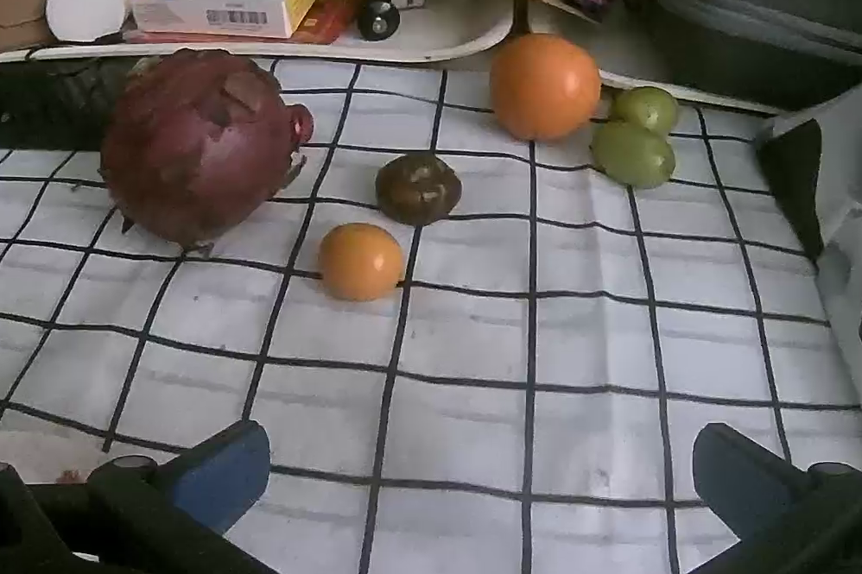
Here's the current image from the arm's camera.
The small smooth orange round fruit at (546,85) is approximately 5.0 centimeters in width.
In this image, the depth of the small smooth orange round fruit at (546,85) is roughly 27.8 centimeters.
